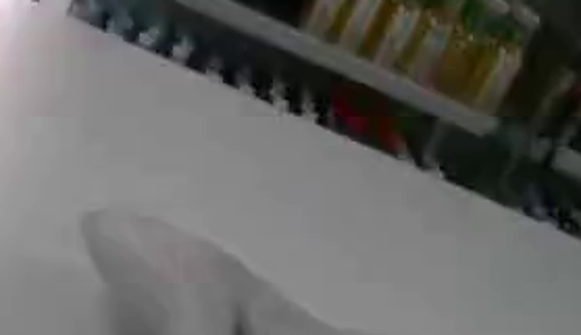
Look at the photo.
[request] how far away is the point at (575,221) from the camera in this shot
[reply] 1.58 m
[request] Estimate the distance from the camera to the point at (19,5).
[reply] 0.58 m
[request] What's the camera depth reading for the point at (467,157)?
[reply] 1.54 m
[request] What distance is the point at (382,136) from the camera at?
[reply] 1.52 m
